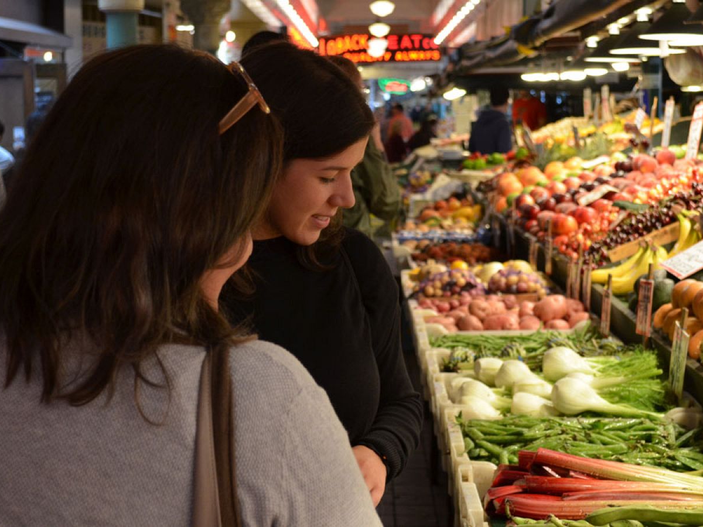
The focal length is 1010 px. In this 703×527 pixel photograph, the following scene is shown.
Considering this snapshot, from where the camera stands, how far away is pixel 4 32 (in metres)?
12.1

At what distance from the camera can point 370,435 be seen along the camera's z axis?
2031 mm

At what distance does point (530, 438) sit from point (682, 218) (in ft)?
7.43

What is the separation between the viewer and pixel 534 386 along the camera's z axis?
395cm

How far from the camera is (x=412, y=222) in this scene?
990cm

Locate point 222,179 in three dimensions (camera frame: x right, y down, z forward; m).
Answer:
(-0.14, -0.09, 1.12)

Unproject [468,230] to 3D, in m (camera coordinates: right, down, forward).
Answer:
(1.07, -0.30, 9.12)

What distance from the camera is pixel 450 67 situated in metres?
15.2

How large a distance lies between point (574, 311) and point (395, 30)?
28178mm

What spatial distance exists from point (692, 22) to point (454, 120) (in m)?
19.8

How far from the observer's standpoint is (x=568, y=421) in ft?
11.3

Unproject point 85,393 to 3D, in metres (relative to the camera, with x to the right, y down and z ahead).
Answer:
(-0.27, 0.13, 1.03)

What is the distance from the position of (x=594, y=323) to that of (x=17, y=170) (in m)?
4.07

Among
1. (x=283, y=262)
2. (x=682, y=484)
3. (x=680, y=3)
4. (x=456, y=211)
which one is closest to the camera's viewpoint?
(x=283, y=262)

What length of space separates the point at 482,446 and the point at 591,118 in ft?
32.4

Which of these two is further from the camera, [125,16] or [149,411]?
[125,16]

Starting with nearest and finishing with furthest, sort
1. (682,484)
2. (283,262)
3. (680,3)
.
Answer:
(283,262) → (682,484) → (680,3)

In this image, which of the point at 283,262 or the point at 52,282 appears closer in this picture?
the point at 52,282

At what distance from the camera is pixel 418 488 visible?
526 cm

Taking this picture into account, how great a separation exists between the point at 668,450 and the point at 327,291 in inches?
59.7

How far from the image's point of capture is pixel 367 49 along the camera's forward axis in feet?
70.1

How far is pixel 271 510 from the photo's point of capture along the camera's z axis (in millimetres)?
1049

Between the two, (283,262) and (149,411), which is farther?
(283,262)
